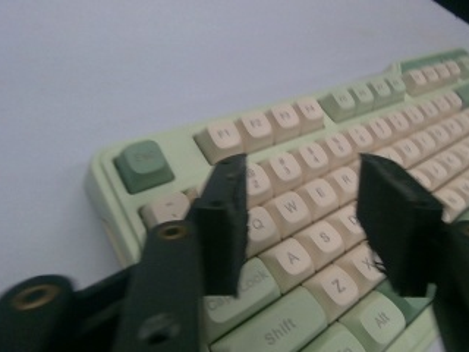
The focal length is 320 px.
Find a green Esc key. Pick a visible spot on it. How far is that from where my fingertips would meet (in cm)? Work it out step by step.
Where the fingertips would meet: at (299, 182), depth ≈ 11.2 cm
Green Esc key: at (142, 166), depth ≈ 12.7 cm
Forward = object depth − fingertip depth = 12.7 − 11.2 = 1.5 cm
Right of the fingertips ≈ -6.1 cm
Down from the fingertips ≈ -0.6 cm
Total distance = √(forward² + right² + down²) = √(1.5² + (-6.1)² + (-0.6)²) = 6.3 cm
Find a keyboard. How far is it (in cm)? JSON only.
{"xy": [438, 113], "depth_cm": 22.5}
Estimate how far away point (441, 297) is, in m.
0.07
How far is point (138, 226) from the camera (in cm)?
12.2
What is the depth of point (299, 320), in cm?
11.2
